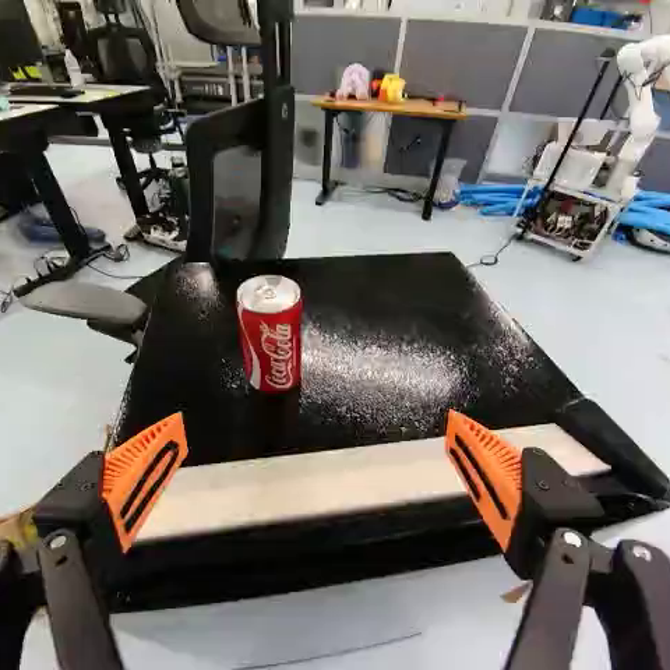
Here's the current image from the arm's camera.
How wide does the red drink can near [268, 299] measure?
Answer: about 5.3 centimeters
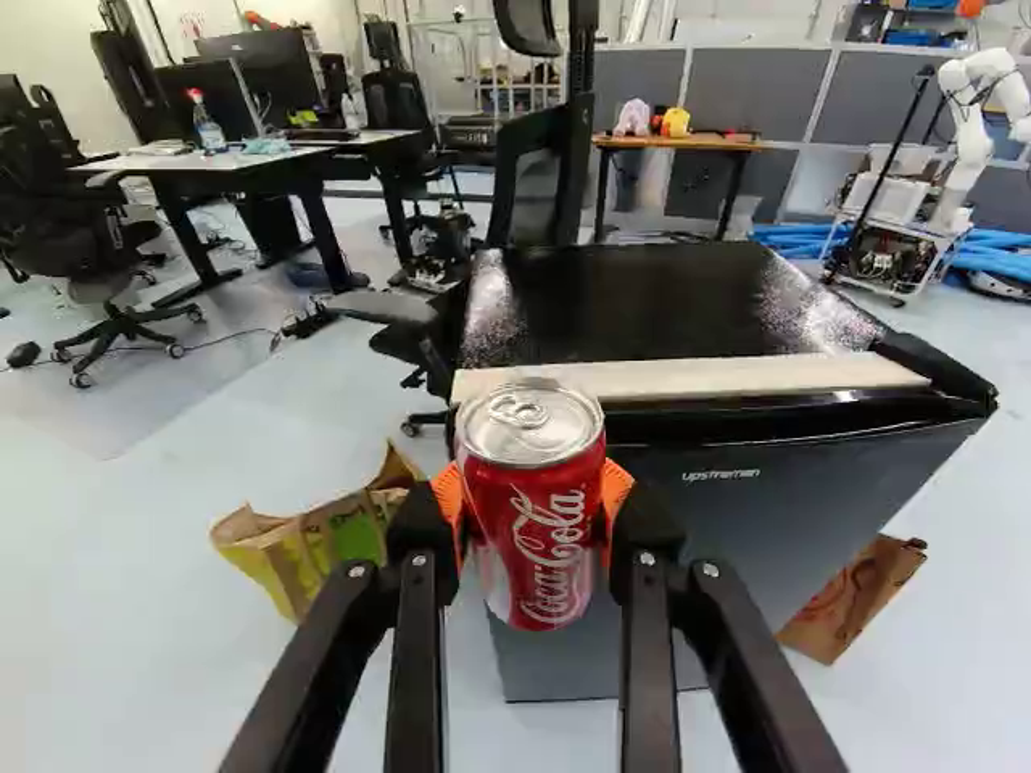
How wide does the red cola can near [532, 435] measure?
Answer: about 5.0 centimeters
